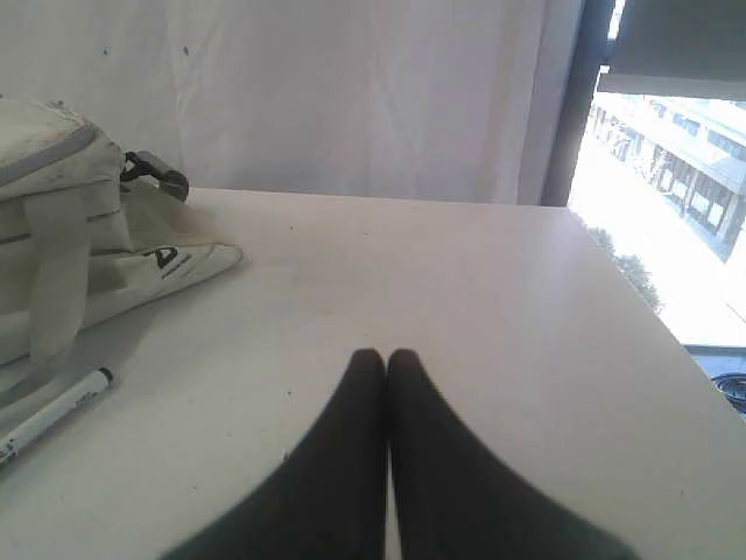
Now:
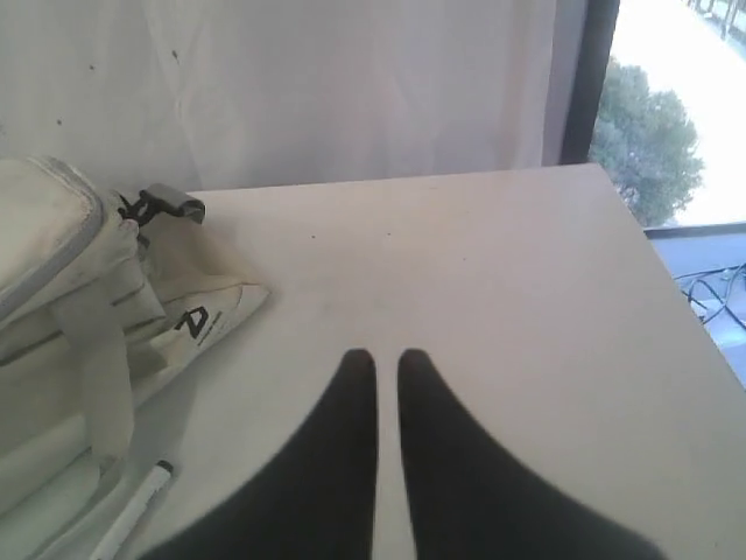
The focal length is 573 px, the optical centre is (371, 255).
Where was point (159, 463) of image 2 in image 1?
[100, 369]
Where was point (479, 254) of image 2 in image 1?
[451, 256]
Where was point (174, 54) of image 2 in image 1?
[185, 50]
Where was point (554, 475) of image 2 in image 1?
[512, 421]
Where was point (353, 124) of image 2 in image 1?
[342, 143]
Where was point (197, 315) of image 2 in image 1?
[167, 251]
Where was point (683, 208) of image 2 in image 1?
hidden
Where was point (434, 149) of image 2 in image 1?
[415, 180]
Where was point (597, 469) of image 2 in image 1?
[557, 420]
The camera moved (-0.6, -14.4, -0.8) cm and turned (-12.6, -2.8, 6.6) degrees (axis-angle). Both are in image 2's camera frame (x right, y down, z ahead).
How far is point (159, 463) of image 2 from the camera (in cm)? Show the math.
Match in image 1: (100, 369)
Lens distortion: small
With the camera's turn undone = (100, 369) rotated by (12.6, 2.8, -6.6) degrees = (147, 268)
Parallax in y = 268 − 463 = -195 px
Pixels from centre = 268 − 255 = 13 px
Depth = (focal length × move down − pixels from centre × move ahead) / parallax = (573 × (-14.4) − 13 × (-0.8)) / (-195) = (-8251.2 − (-10.4)) / (-195) = -8240.8 / (-195) = 42.3 cm
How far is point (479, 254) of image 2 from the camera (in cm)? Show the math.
Match in image 1: (451, 256)
Lens distortion: small
With the camera's turn undone = (451, 256) rotated by (12.6, 2.8, -6.6) degrees = (474, 116)
Parallax in y = 116 − 254 = -138 px
Pixels from centre = 116 − 255 = -139 px
Depth = (focal length × move down − pixels from centre × move ahead) / parallax = (573 × (-14.4) − (-139) × (-0.8)) / (-138) = (-8251.2 − 111.2) / (-138) = -8362.4 / (-138) = 60.6 cm
